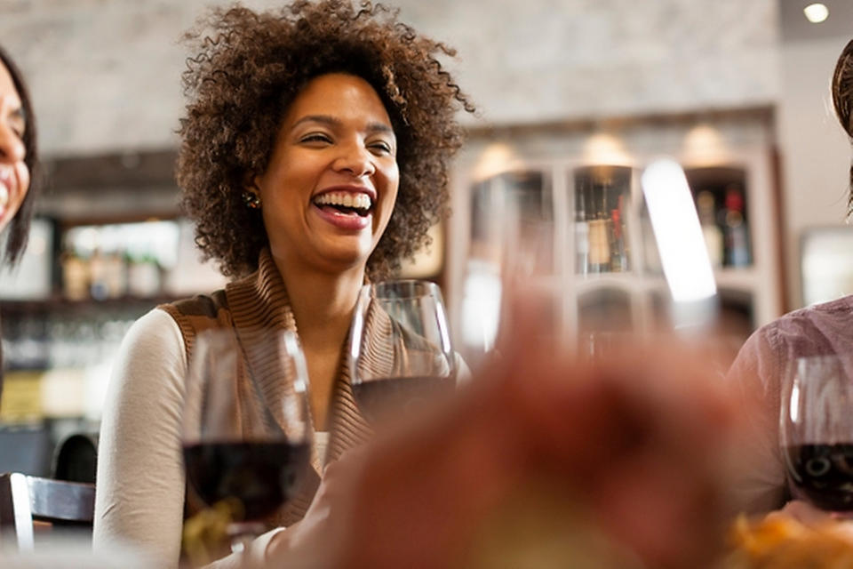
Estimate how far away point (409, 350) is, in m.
0.774
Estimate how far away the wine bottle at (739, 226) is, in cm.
363.1
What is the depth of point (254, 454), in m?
0.576
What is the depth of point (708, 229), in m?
3.664
